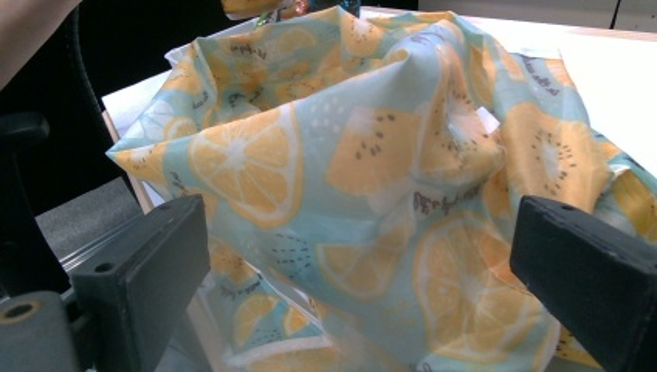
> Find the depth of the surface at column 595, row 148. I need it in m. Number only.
0.119
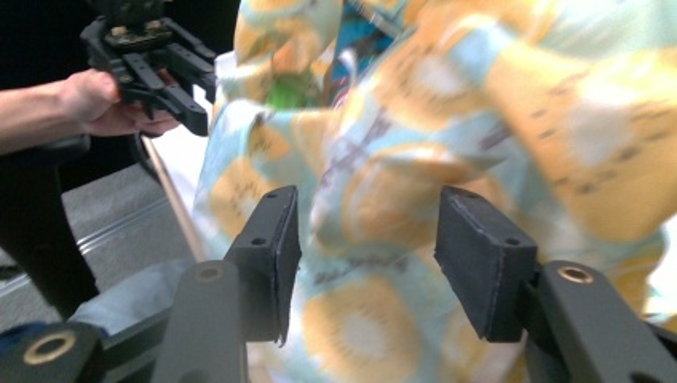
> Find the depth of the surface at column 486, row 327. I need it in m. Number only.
0.077
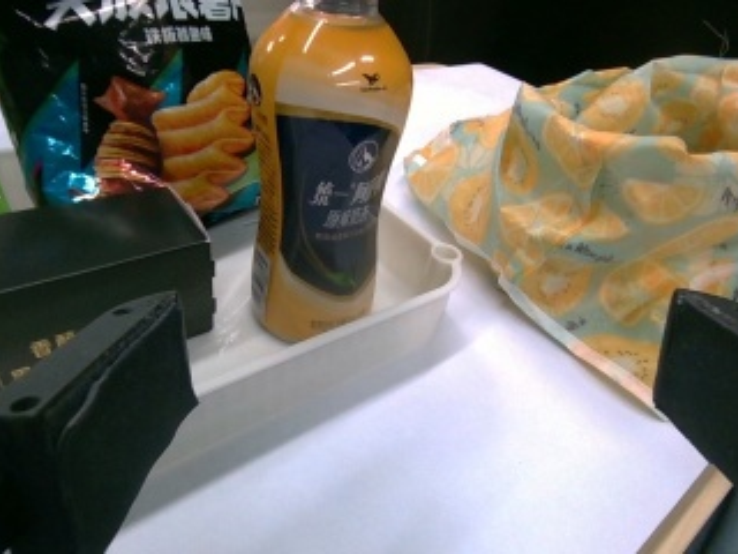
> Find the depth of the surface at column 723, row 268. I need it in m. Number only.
0.261
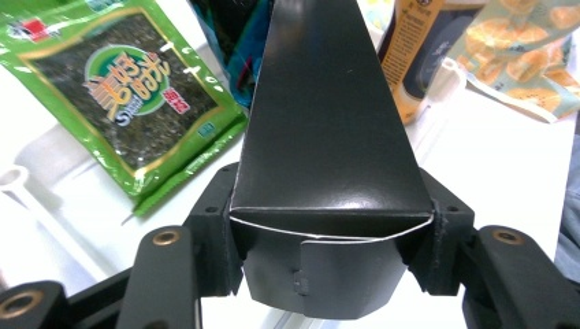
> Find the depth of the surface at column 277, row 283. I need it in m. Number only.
0.086
